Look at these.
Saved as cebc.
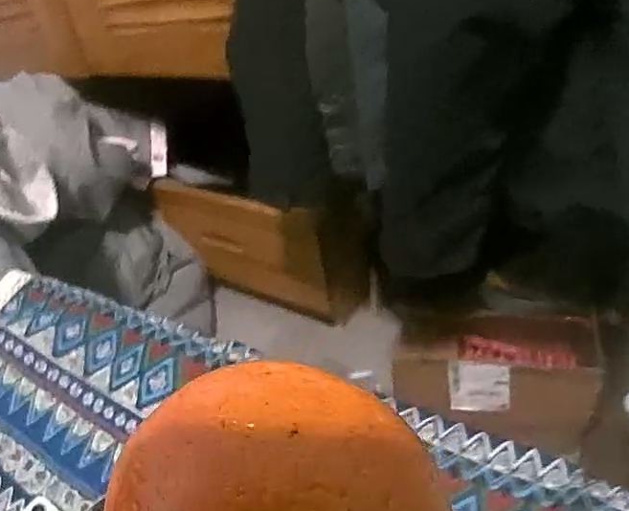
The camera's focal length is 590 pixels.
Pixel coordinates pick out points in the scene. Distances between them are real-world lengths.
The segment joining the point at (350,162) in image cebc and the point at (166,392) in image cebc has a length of 12 inches.
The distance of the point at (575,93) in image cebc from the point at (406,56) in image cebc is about 7 inches.
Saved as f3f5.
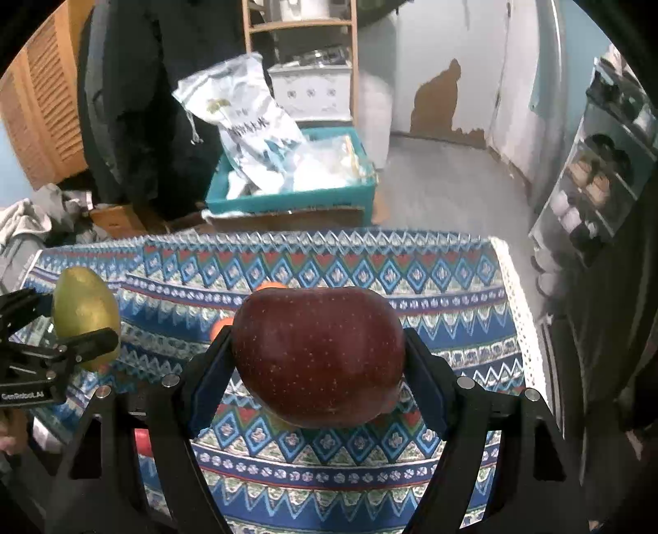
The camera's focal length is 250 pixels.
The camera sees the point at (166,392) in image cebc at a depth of 17 inches.
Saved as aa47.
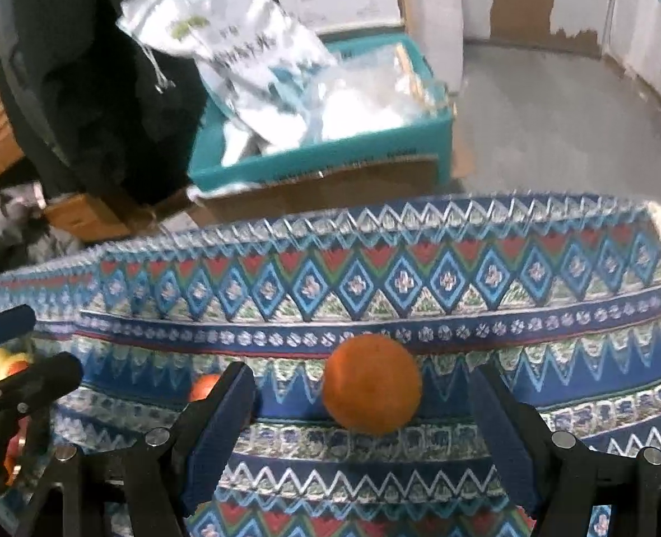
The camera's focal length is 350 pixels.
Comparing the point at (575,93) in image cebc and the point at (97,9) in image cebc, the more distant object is the point at (97,9) in image cebc.
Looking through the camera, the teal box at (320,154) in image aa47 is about 16 inches away.
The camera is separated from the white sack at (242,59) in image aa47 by 16 inches.
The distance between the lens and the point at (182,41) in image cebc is 29 inches.
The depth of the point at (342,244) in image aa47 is 11 inches.
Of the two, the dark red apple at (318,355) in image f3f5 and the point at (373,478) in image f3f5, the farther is the point at (373,478) in image f3f5.
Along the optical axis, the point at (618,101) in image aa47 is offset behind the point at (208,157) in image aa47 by 15 inches.
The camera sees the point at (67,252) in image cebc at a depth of 33 inches.
